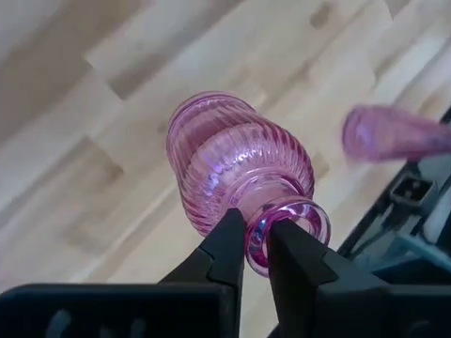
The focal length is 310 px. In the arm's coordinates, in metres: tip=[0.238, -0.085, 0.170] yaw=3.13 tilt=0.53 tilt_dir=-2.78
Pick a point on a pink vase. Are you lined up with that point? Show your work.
Pink vase: pixel (240, 161)
Where the gripper would land: (142, 164)
Offset right in the image ≈ 0.001 m
Offset up in the image ≈ 0.021 m
Image right, in the arm's axes = (cos(yaw), sin(yaw)) = (cos(3.13), sin(3.13)) = (-1.000, 0.012)
Image up, in the arm's axes = (-sin(yaw), cos(yaw)) = (-0.012, -1.000)
Move = offset right × image right + offset up × image up = 0.001 × (-1.000, 0.012) + 0.021 × (-0.012, -1.000) = (-0.001, -0.021) m
New position = tip + move = (0.238, -0.085) + (-0.001, -0.021) = (0.237, -0.106) m
Distance to move = √((-0.001)² + (-0.021)²) = 0.021 m
Lined up (within 0.02 m)? 0.021 ≥ 0.02, so no
